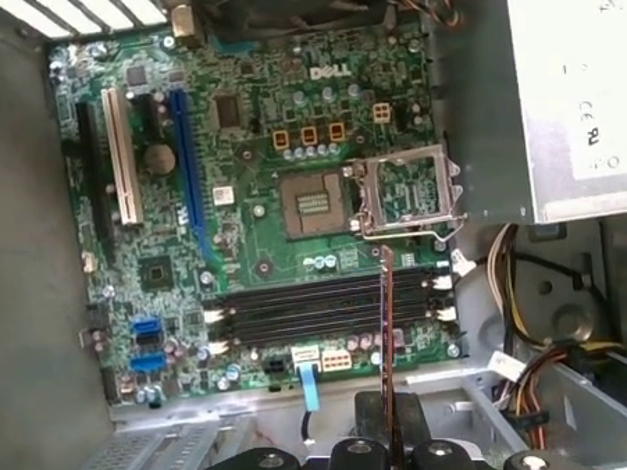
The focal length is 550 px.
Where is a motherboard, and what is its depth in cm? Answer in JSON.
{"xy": [246, 177], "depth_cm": 36.4}
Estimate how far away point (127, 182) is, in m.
0.348
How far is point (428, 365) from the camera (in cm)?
38.3
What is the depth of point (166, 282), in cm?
36.8
